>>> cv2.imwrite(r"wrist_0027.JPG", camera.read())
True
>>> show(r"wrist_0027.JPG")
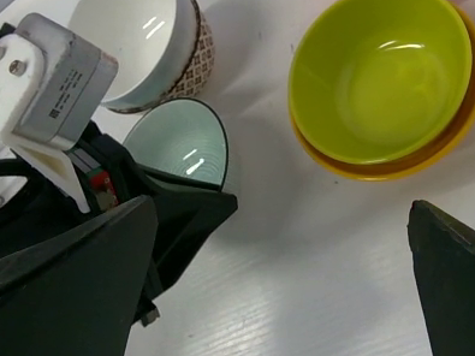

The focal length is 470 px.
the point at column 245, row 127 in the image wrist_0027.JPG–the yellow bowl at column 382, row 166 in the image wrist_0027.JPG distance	15.1 centimetres
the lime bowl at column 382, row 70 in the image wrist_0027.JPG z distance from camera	30.5 centimetres
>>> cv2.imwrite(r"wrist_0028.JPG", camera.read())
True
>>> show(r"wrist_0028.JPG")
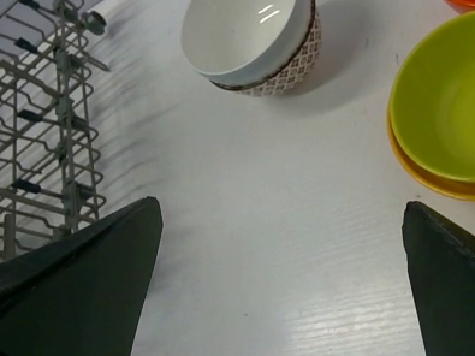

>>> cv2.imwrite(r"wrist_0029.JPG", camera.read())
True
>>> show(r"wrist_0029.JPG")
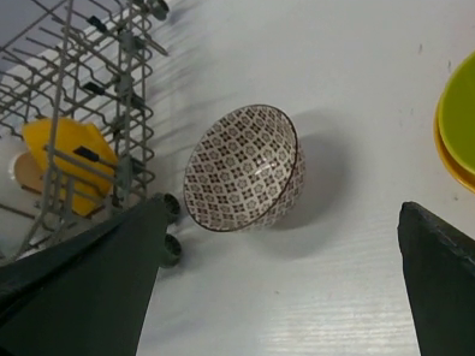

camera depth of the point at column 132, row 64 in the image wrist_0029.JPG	64.2 centimetres
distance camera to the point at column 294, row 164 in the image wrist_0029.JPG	35.2 centimetres
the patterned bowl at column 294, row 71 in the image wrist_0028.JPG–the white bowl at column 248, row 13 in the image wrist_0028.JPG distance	7.8 centimetres
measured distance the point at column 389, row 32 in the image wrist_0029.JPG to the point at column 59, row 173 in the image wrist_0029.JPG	31.6 centimetres
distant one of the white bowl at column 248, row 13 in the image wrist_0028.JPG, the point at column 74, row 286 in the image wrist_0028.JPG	The white bowl at column 248, row 13 in the image wrist_0028.JPG
